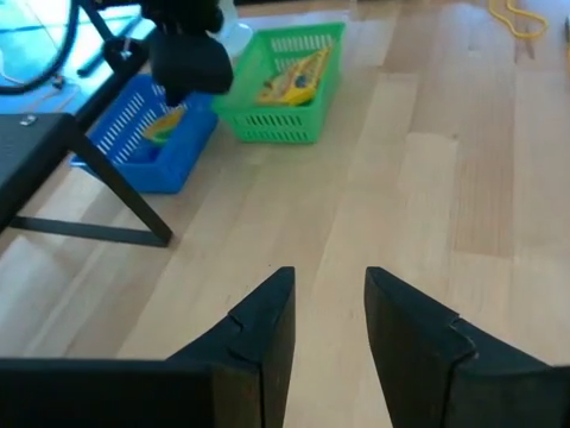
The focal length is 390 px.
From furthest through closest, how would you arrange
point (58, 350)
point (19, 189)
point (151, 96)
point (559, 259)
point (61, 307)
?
point (151, 96) → point (61, 307) → point (58, 350) → point (559, 259) → point (19, 189)

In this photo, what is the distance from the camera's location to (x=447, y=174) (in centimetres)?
33.9

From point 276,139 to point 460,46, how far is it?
0.25 metres

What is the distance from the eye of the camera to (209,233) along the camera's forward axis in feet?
1.21

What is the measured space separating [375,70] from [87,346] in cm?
41.7

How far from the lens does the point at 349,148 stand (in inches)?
15.36

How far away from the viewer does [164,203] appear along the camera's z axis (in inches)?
16.13

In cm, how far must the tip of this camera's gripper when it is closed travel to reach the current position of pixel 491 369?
5.7

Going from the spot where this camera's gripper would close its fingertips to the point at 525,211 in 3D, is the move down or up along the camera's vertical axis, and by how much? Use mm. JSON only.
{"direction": "up", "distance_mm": 22}

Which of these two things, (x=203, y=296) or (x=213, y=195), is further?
(x=213, y=195)

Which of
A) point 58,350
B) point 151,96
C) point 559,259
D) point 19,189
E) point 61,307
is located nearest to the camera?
point 19,189

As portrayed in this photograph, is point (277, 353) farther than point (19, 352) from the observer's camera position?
No

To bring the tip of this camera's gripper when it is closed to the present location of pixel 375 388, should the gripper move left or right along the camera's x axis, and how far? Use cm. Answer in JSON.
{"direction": "right", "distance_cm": 4.7}

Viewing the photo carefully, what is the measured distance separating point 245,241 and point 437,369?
11.59 inches

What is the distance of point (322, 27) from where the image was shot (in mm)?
441

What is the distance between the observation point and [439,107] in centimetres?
39.3

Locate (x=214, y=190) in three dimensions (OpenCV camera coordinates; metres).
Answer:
(-0.073, -0.024, 0.402)

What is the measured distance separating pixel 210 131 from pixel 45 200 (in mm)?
215

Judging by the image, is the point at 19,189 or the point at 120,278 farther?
the point at 120,278

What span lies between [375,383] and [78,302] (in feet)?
0.90

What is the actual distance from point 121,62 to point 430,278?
576 millimetres

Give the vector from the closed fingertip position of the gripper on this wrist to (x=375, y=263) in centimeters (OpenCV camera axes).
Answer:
(6.0, 1.9, 19.5)

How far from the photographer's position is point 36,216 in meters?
0.45

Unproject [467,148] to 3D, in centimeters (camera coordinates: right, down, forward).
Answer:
(16.9, -6.1, 35.1)

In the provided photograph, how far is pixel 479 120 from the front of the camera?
0.37 meters

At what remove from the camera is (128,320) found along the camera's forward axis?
0.33 metres

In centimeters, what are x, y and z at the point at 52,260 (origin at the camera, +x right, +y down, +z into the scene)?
(-24.0, 4.9, 39.9)
